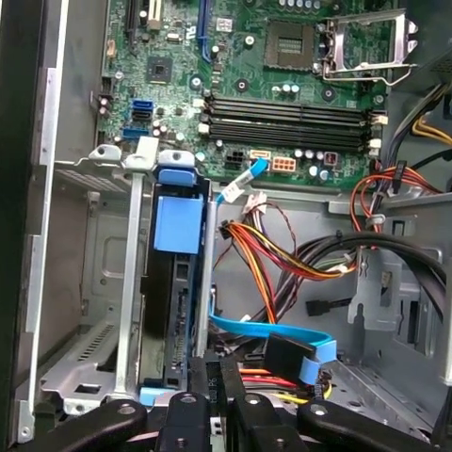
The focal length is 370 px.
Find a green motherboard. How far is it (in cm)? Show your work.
Location: (226, 65)
Edge pixels: (103, 82), (384, 95)
Size in pixels = sqrt((384 - 103)**2 + (95 - 82)**2) = 281 px
True size ~ 23.8 cm
Distance from the camera = focal length * true size / size in pixels = 370 * 23.8 / 281 = 31.3 cm
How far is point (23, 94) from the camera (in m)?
0.161
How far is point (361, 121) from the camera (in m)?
0.310
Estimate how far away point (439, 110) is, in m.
0.324
